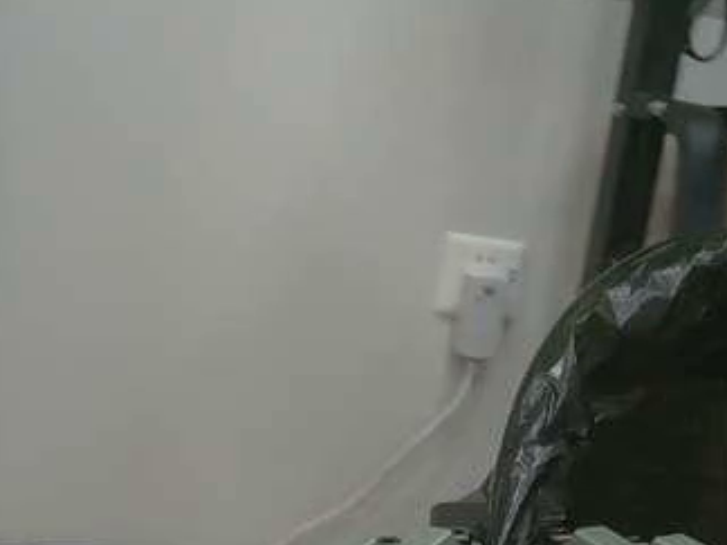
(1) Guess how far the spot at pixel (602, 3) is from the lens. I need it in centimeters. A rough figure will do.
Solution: Somewhere near 88 cm.
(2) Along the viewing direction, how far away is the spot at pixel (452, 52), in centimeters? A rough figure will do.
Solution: It's roughly 88 cm from the lens.
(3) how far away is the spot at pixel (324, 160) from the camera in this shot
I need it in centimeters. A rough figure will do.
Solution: Looks like 88 cm.
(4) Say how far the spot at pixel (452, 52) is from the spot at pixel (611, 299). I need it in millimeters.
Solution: Looks like 698 mm.
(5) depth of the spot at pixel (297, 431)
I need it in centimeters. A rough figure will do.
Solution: Estimated at 93 cm.
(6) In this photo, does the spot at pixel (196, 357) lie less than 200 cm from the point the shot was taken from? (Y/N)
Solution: Y
